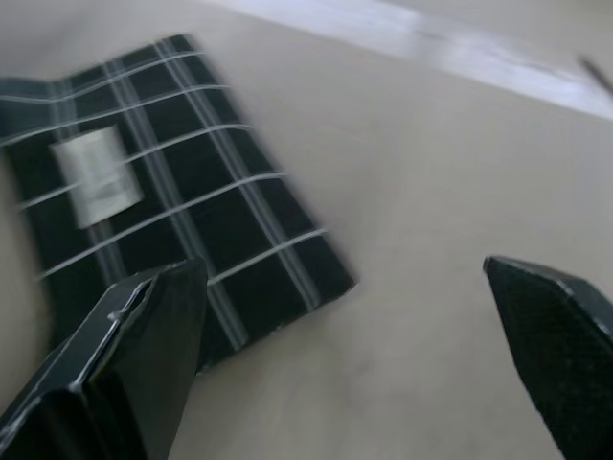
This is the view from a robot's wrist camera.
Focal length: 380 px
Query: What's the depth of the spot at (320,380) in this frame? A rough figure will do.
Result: 15 cm.
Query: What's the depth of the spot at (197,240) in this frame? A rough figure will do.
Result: 17 cm.
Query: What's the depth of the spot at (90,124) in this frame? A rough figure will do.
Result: 21 cm.
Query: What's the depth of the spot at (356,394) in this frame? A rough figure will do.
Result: 15 cm.
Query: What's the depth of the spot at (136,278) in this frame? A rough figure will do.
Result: 8 cm.
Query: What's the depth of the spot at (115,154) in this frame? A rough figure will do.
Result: 19 cm.
